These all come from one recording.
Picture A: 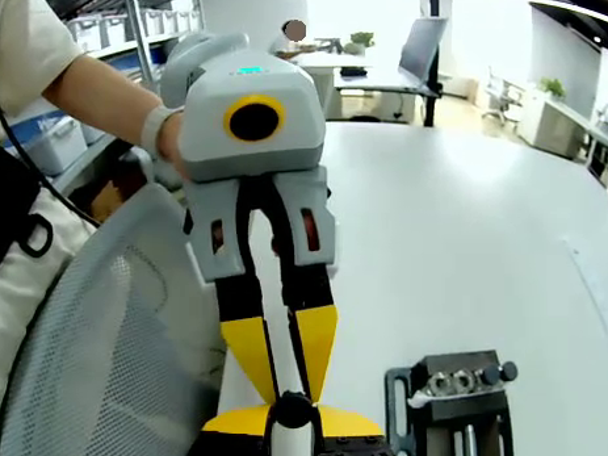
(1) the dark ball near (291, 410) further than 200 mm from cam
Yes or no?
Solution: No.
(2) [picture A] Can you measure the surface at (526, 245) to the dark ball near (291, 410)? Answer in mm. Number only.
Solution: 466
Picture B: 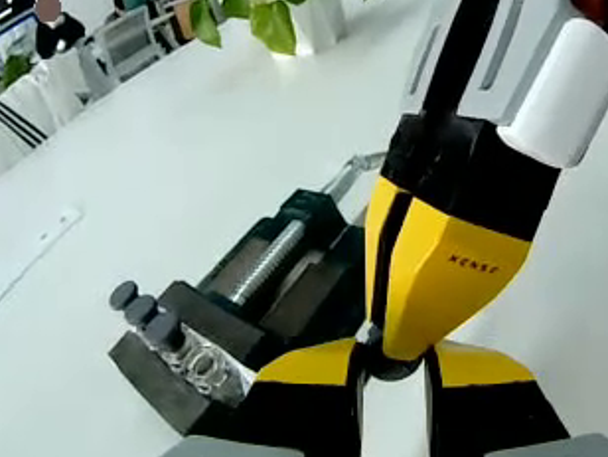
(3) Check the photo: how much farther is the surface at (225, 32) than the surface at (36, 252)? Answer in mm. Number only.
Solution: 632
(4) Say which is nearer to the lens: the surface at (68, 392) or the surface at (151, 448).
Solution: surface at (151, 448)
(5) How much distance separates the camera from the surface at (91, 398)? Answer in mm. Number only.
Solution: 242
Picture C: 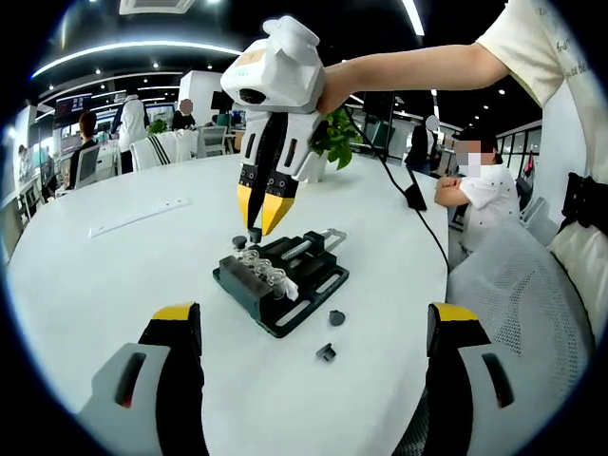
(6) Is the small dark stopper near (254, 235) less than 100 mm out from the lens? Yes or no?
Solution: No.
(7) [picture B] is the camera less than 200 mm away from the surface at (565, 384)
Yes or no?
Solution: Yes.
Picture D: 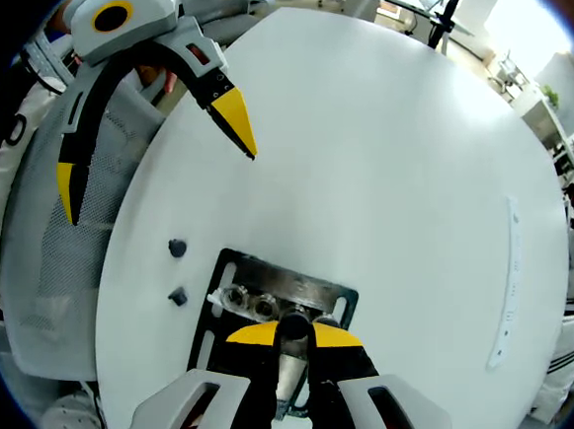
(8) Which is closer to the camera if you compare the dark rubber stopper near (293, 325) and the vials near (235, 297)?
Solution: dark rubber stopper
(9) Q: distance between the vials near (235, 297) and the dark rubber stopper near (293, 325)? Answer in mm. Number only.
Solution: 51
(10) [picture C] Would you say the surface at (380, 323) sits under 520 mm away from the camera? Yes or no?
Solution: Yes.
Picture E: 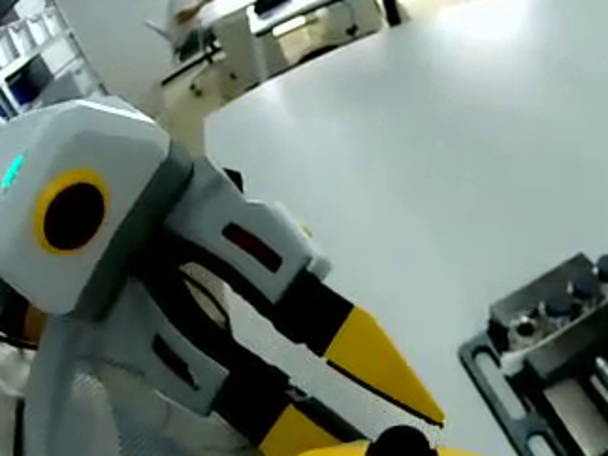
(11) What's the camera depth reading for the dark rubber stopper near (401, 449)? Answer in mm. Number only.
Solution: 111
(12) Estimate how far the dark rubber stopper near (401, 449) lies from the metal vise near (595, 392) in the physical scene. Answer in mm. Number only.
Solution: 161
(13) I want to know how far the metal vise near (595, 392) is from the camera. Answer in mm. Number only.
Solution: 178
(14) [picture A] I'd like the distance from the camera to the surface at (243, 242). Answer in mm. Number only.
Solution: 147
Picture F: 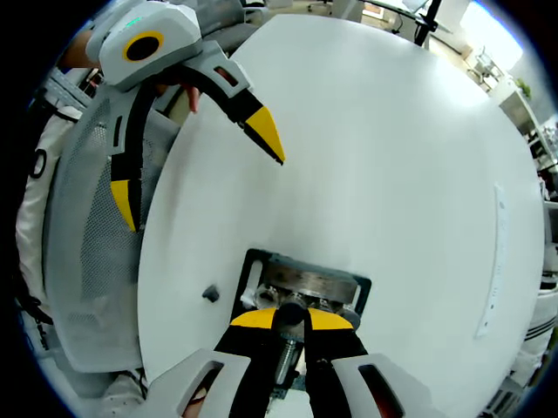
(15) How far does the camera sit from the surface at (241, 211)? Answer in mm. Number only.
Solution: 202
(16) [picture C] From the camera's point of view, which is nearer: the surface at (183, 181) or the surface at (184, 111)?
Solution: surface at (183, 181)
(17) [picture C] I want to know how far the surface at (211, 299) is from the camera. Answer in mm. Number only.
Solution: 214
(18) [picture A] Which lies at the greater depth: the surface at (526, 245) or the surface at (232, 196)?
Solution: surface at (526, 245)
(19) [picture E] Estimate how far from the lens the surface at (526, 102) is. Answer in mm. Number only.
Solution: 427
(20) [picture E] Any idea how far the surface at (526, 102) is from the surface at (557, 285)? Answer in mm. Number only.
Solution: 308
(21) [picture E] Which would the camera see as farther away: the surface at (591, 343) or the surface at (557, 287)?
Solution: surface at (557, 287)
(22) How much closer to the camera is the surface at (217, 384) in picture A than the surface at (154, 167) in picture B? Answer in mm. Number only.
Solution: 224
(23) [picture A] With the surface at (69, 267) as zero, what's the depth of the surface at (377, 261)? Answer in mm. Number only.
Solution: 171
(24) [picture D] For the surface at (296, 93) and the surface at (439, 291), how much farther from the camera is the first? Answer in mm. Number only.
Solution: 72
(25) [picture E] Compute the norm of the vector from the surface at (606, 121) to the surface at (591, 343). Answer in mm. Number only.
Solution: 316
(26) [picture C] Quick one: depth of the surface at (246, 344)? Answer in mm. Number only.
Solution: 170
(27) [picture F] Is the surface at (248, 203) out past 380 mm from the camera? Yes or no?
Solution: No.
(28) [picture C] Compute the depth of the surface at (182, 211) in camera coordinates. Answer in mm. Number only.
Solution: 409
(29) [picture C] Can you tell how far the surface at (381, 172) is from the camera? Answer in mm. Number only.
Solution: 1197
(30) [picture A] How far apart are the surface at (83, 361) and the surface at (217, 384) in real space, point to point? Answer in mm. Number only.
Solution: 156
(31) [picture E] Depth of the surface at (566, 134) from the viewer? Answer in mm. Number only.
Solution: 364
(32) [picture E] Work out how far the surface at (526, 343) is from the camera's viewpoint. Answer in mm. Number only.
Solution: 199
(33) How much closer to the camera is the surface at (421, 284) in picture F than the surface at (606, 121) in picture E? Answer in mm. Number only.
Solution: 174
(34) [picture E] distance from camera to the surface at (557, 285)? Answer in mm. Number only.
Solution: 218
